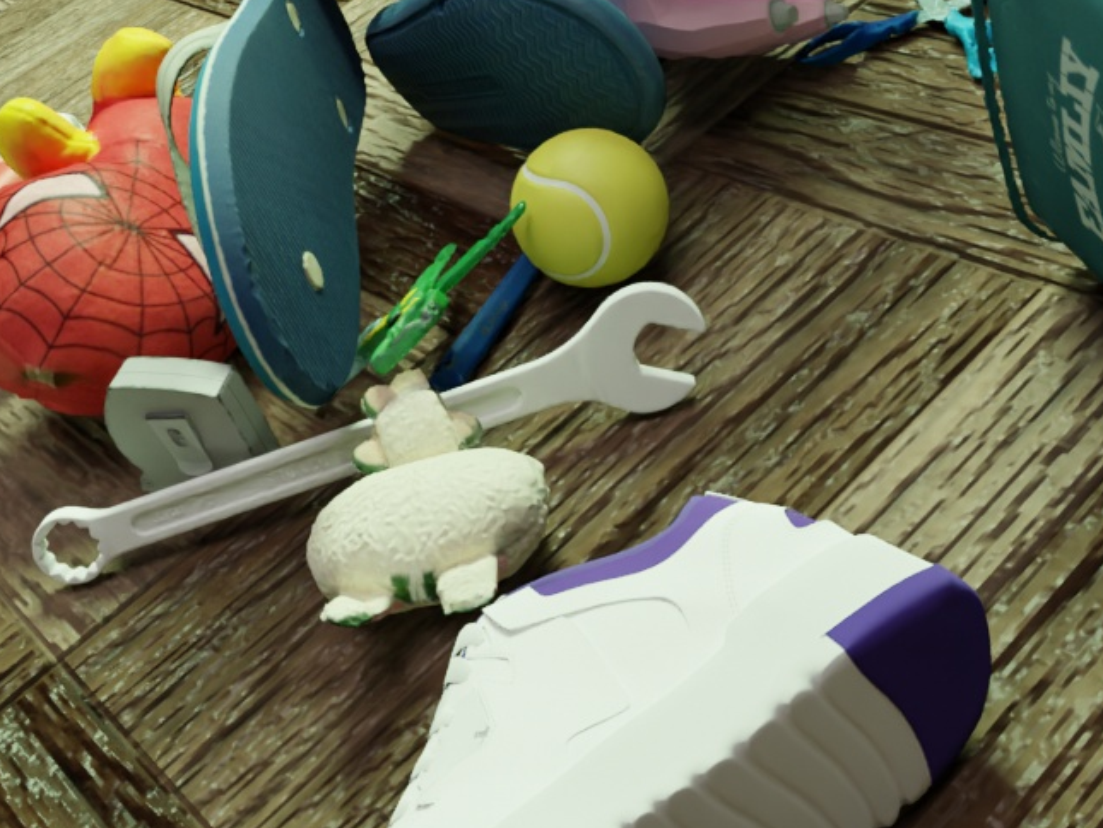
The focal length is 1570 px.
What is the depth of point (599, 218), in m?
0.613
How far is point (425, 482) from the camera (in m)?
0.514
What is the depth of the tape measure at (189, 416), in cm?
61.7
